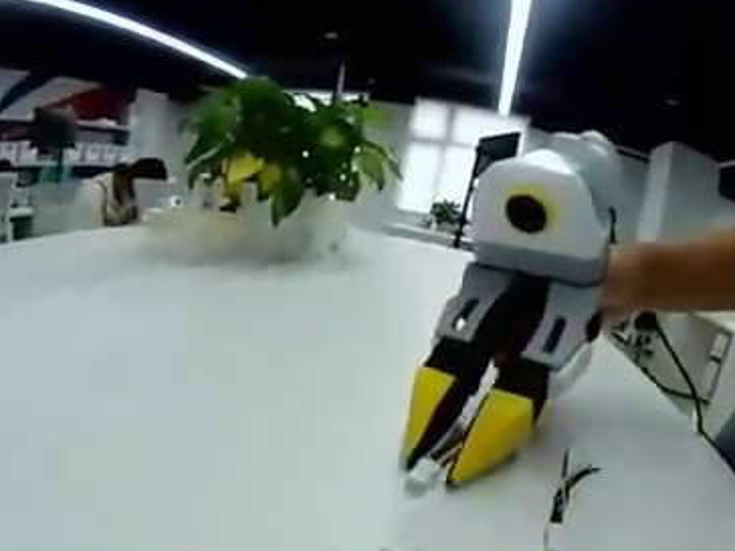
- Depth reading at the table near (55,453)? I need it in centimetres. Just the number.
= 14.0
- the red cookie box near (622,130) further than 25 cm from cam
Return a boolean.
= Not in the image
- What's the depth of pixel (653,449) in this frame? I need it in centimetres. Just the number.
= 22.5
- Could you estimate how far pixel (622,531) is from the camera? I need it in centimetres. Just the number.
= 14.0
